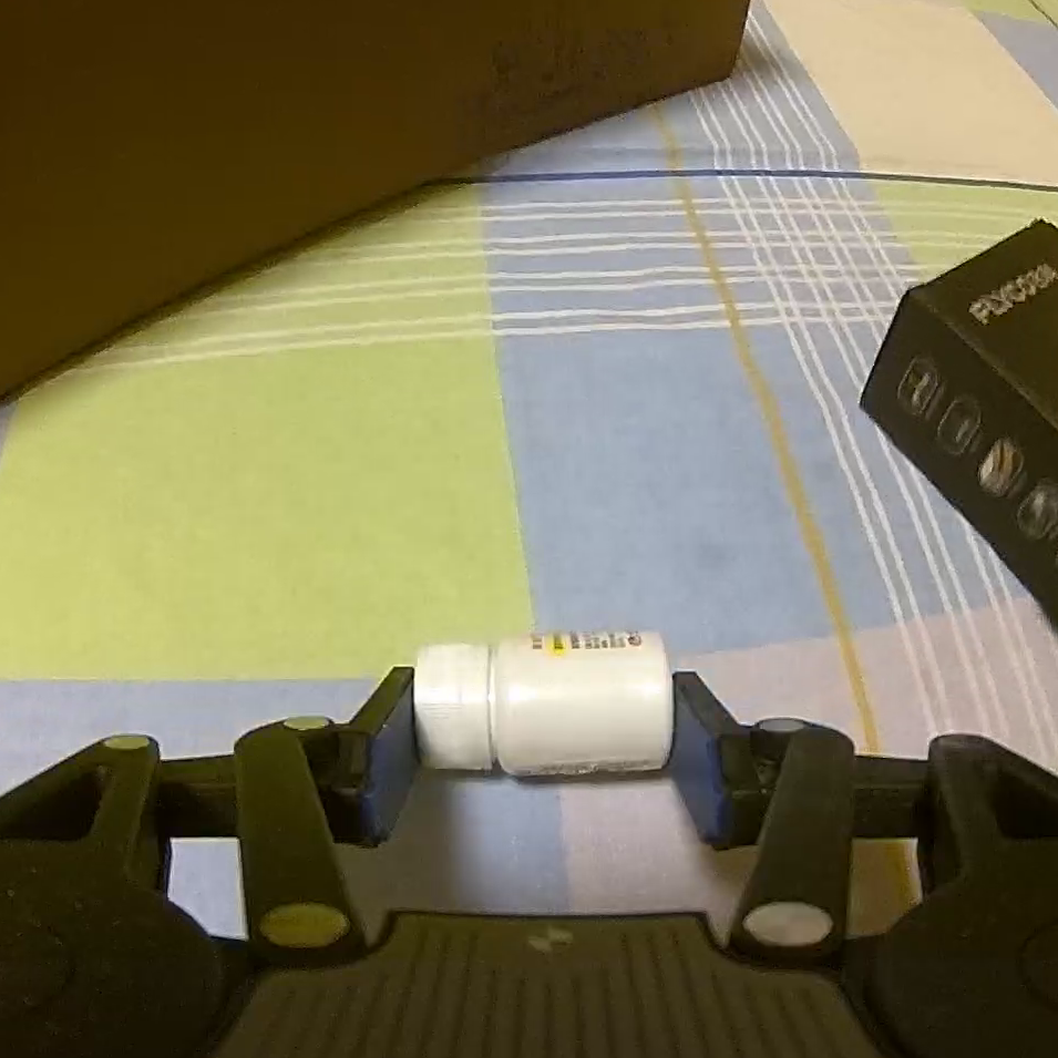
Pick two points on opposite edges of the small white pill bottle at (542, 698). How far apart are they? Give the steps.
Actual span ~ 2.5 cm
Edge pixels: (541, 634), (545, 775)
Span in the image = sqrt((545 - 541)**2 + (775 - 634)**2) = 141 px
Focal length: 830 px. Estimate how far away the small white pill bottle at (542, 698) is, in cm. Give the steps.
Depth = focal length * actual span / span in the image = 830 * 2.5 / 141 = 14.7 cm
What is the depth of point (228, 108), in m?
0.187
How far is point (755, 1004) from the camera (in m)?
0.051
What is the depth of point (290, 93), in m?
0.196
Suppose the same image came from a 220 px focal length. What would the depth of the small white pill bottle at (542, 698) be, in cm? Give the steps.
Depth = focal length * actual span / span in the image = 220 * 2.5 / 141 = 3.9 cm
